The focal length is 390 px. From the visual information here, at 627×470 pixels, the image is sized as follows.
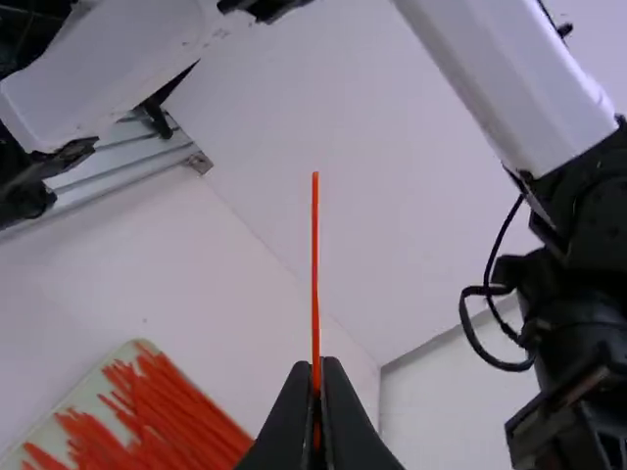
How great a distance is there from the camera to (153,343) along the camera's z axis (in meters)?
0.493

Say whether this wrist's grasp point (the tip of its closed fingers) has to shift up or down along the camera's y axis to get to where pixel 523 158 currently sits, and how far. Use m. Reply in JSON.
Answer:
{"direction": "up", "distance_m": 0.081}

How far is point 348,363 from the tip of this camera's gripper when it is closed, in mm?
783

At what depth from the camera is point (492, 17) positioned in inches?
7.71

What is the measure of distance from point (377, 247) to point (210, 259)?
0.349 m

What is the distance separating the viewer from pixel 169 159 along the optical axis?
69.7 centimetres

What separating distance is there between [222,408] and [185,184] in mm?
434

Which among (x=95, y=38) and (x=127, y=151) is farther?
(x=127, y=151)

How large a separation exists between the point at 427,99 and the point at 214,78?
1.329 ft

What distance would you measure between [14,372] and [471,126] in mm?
740

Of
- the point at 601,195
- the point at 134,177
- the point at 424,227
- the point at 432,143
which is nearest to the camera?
the point at 601,195

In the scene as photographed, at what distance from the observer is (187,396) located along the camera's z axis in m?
0.479

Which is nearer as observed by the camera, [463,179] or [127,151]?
[127,151]

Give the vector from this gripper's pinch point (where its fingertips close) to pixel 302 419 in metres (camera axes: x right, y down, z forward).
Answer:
(-0.003, -0.005, -0.030)

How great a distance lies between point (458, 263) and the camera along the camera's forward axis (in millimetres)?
807

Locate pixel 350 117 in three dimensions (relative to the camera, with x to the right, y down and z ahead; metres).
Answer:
(0.067, -0.232, 0.726)

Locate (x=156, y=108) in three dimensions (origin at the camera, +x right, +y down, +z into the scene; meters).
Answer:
(-0.296, -0.245, 0.713)

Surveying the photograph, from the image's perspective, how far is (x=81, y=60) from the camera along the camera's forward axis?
25.3cm

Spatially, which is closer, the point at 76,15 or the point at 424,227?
the point at 76,15

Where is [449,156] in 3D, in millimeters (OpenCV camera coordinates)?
(254, -158, 724)

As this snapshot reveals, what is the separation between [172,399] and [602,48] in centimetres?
82.6

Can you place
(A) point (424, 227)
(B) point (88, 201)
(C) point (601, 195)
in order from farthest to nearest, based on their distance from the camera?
(A) point (424, 227) > (B) point (88, 201) > (C) point (601, 195)

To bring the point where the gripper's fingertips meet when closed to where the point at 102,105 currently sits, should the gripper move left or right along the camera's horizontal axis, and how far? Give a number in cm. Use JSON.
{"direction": "left", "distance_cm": 15.0}

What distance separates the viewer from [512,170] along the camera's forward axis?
23.7 cm

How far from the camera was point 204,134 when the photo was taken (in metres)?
0.785

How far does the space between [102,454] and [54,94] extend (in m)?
0.330

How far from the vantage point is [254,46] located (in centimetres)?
70.4
